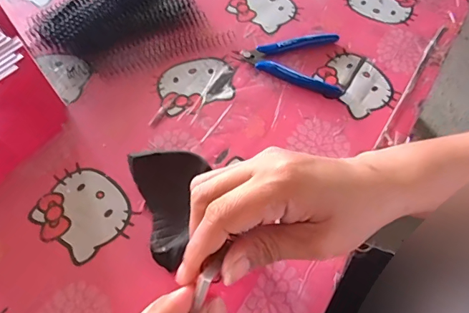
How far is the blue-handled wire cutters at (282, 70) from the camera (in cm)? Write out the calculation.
Opposite edges: (243, 51), (334, 43)
Actual size ≈ 10.4 cm
Apparent size = sqrt((334 - 243)^2 + (51 - 43)^2) = 91 px
Focal length ≈ 400 px
Depth = focal length * actual size / apparent size = 400 * 10.4 / 91 = 45.7 cm
